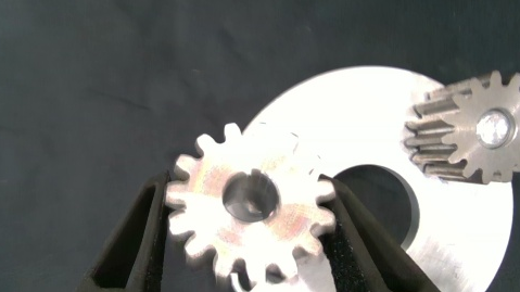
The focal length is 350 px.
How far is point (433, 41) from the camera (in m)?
0.163
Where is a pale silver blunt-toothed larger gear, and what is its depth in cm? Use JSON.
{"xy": [249, 217], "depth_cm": 10.5}
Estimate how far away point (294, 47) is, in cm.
16.4
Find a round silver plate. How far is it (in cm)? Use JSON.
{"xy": [345, 110], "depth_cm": 14.1}
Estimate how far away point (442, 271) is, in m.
0.161
